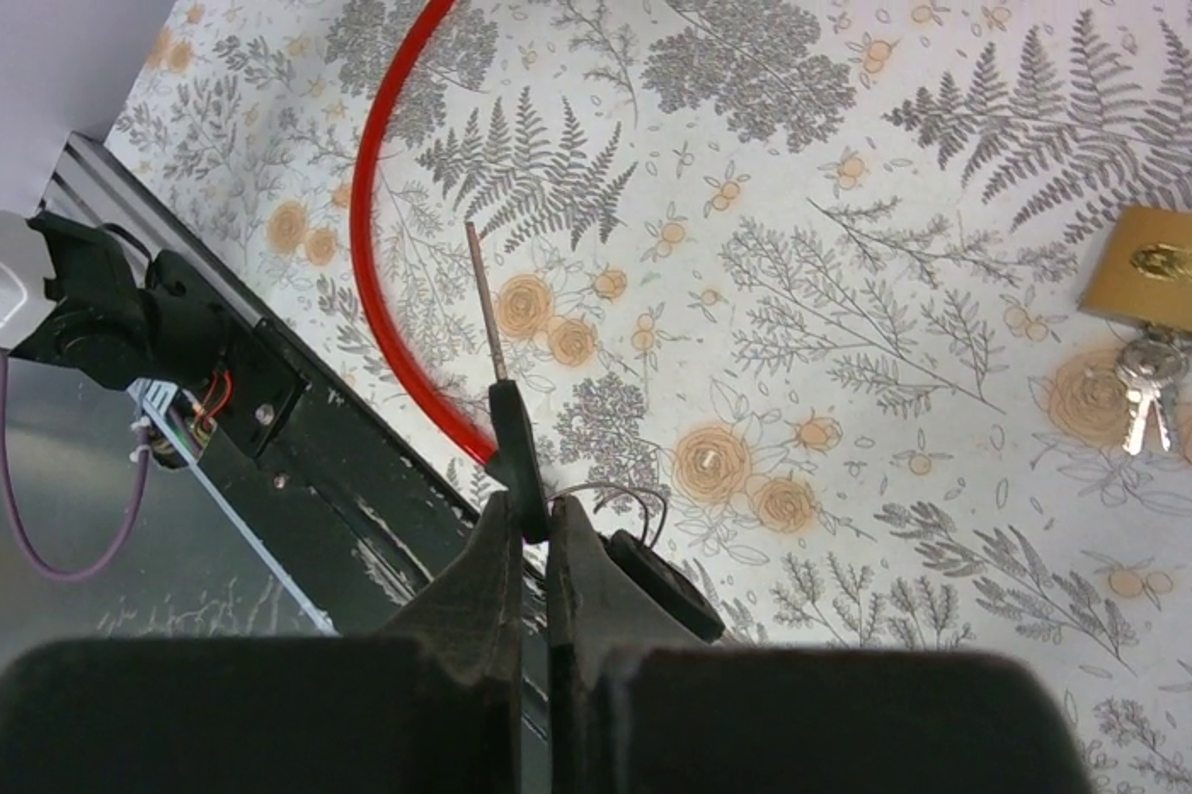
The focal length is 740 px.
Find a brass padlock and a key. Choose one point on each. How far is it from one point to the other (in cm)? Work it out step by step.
Brass padlock: pixel (1175, 280), depth ≈ 28.9 cm
Key: pixel (1150, 358), depth ≈ 30.1 cm
Gap in the image plane ≈ 3.0 cm
Depth gap = 30.1 - 28.9 = 1.2 cm
Straight-line distance = √(gap in the image plane² + depth gap²) = √(3.0² + 1.2²) = 3.2 cm
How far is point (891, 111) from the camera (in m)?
0.358
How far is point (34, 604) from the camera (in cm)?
63.3
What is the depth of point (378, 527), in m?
0.474
